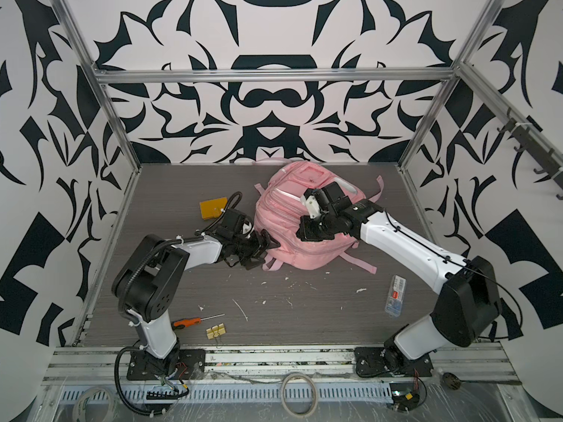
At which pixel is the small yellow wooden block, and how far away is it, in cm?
(213, 332), 78.6 cm
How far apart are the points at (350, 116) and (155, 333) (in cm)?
98.9
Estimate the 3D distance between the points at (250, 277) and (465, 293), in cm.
60.7
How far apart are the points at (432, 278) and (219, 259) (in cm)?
46.1
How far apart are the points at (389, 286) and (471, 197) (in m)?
0.381
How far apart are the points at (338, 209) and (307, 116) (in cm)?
56.2
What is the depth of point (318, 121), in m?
1.137
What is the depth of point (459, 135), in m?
0.948
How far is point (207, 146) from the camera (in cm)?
122.3
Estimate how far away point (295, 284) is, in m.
0.904
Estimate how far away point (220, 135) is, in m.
1.175
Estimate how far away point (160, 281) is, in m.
0.487
